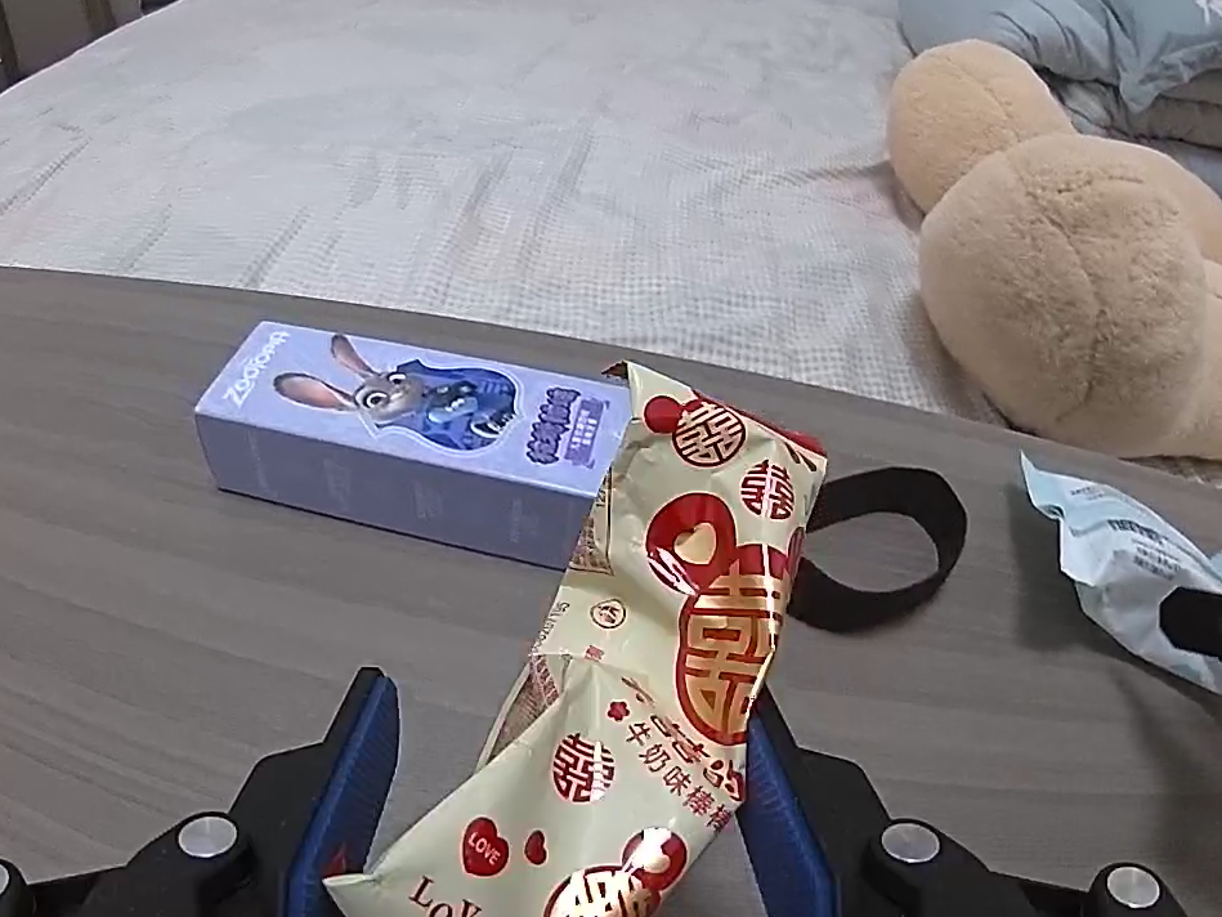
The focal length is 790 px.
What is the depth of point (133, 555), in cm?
20.1
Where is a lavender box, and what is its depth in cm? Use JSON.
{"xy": [483, 455], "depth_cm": 19.6}
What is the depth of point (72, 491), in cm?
21.5
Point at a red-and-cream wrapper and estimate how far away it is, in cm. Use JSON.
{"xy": [605, 781], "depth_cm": 9.7}
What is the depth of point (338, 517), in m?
0.218
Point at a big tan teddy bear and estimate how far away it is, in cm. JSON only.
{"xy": [1091, 280], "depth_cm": 31.5}
